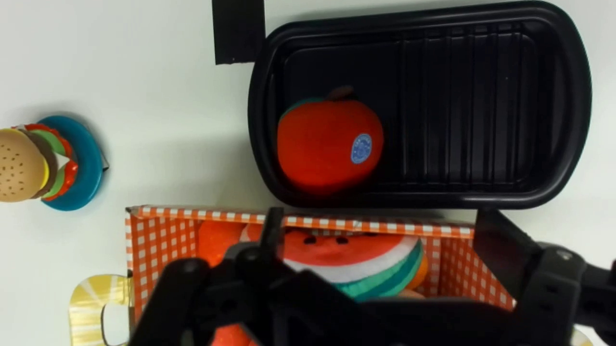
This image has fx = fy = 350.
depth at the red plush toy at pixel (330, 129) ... 25.1 cm
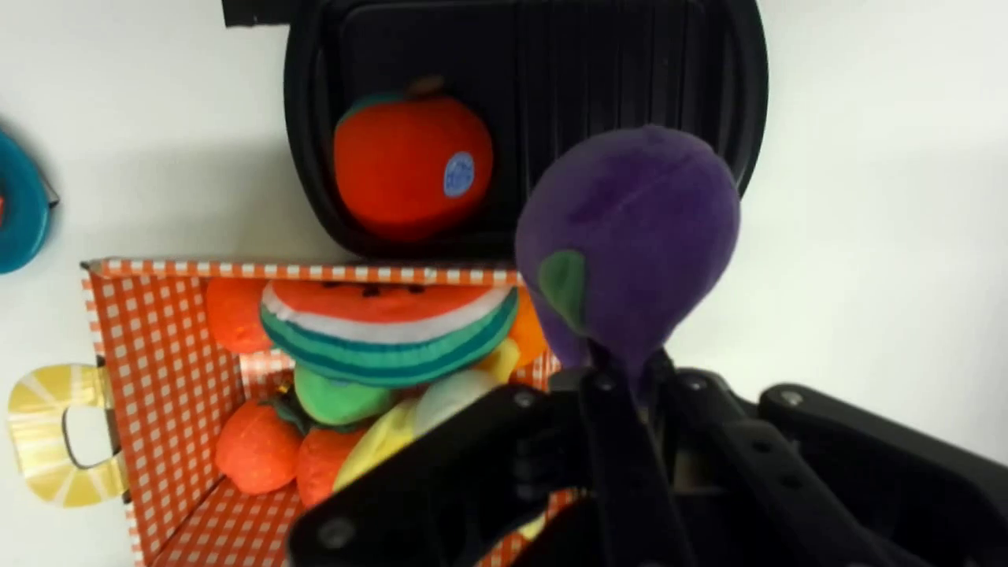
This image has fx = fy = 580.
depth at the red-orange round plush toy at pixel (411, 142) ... 27.9 cm
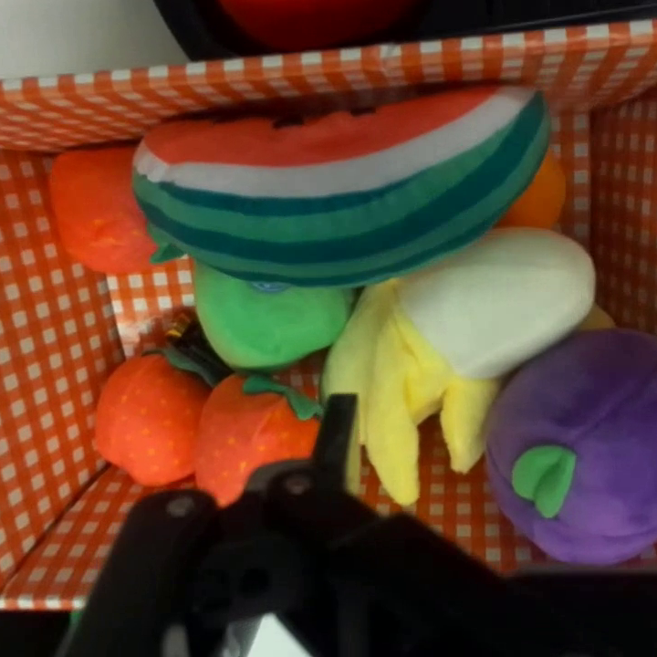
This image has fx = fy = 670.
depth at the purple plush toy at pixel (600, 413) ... 19.5 cm
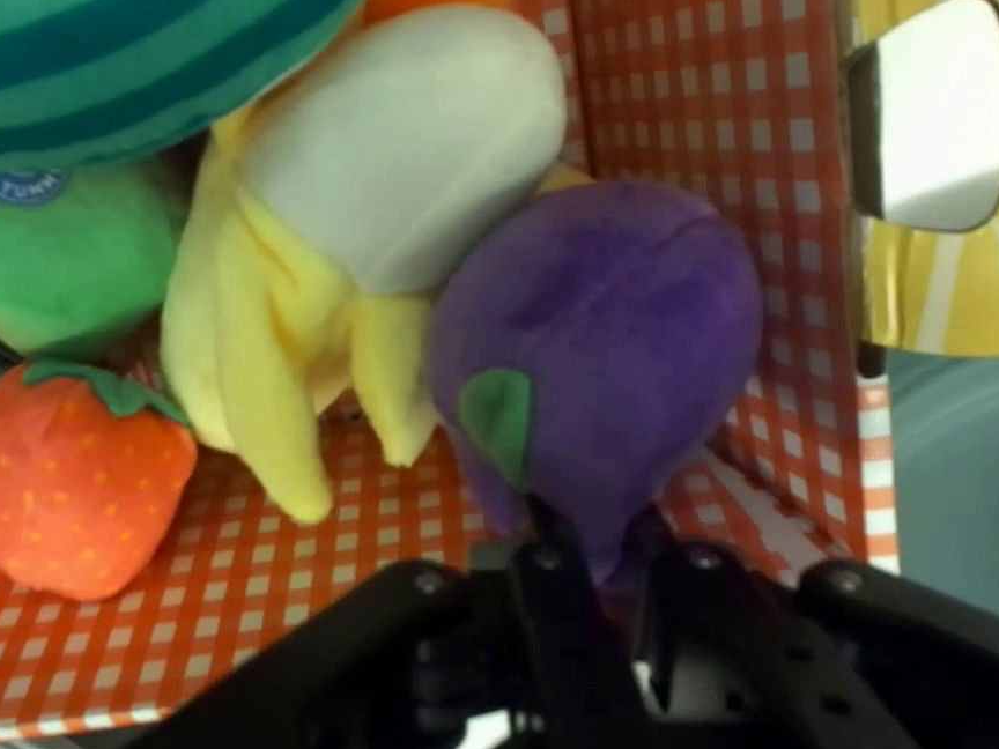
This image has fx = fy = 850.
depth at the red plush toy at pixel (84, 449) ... 18.5 cm
